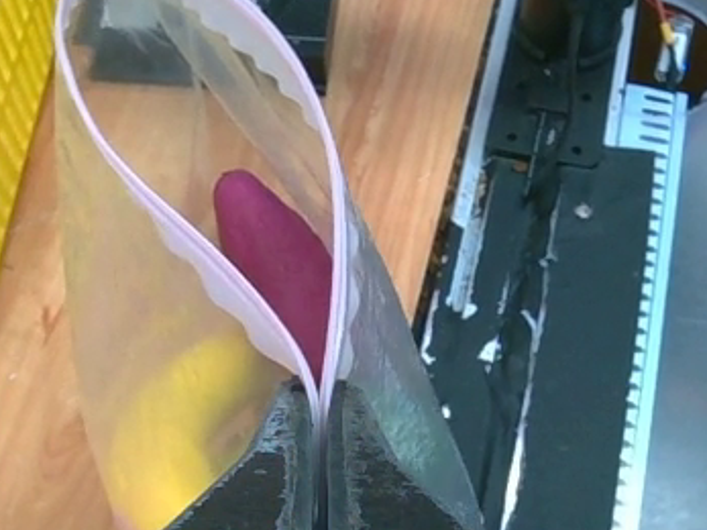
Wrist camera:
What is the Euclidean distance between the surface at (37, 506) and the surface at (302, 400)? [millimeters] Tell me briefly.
378 mm or so.

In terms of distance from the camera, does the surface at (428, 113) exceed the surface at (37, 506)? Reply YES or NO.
YES

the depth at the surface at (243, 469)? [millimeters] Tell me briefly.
Around 101 mm.

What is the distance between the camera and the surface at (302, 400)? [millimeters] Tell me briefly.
130 mm from the camera.

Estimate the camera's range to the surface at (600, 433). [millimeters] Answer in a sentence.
It's about 469 mm away.

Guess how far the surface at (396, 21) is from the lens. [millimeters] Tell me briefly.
Depth: 595 mm.

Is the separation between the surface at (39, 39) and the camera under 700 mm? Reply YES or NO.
YES

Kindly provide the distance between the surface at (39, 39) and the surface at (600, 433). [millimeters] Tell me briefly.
Close to 399 mm.

